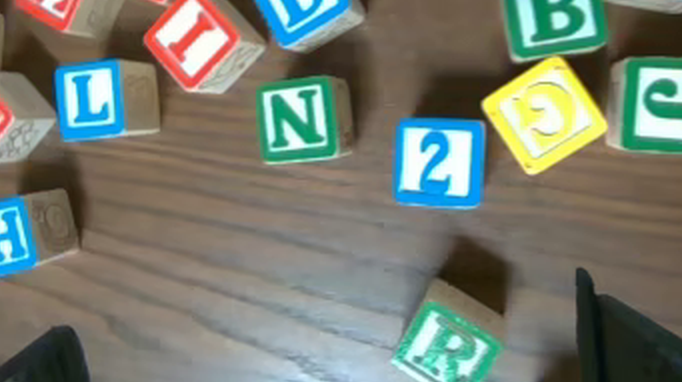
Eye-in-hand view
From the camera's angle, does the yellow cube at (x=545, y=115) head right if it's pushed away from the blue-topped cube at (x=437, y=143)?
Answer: Yes
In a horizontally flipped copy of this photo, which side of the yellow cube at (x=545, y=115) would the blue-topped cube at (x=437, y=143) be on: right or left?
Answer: Right
